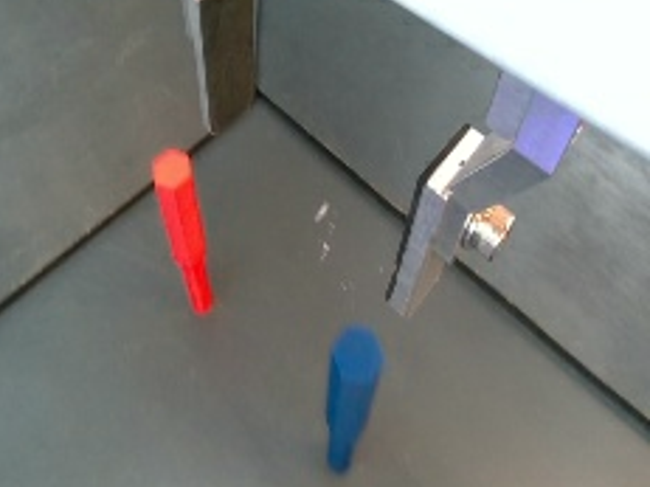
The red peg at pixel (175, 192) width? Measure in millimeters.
20 millimetres

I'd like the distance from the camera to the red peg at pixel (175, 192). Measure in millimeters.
239 millimetres

